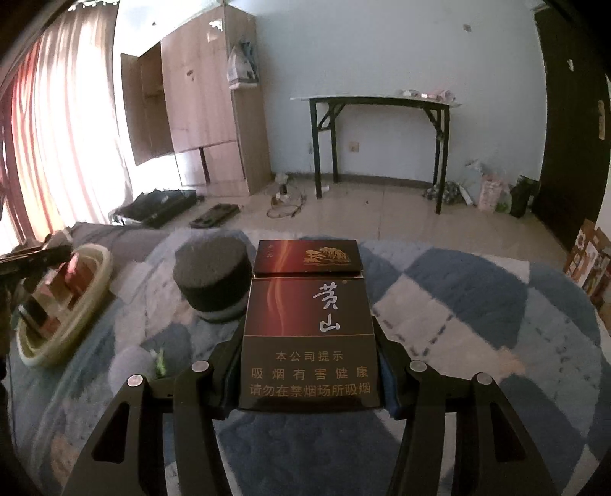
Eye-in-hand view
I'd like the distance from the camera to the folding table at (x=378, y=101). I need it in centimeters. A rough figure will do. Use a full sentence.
Seen from the camera, the folding table at (x=378, y=101) lies at a depth of 106 cm.
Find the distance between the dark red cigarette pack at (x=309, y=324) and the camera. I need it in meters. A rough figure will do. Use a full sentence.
The distance from the camera to the dark red cigarette pack at (x=309, y=324) is 0.09 m.
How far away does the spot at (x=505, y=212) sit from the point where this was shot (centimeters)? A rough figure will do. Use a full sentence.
From where the picture was taken, the spot at (x=505, y=212) is about 113 cm away.
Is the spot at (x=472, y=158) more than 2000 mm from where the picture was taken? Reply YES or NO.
NO
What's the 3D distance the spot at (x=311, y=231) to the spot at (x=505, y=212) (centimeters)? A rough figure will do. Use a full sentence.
The Euclidean distance from the spot at (x=311, y=231) to the spot at (x=505, y=212) measures 129 cm.
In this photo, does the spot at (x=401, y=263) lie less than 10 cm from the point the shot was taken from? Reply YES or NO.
NO
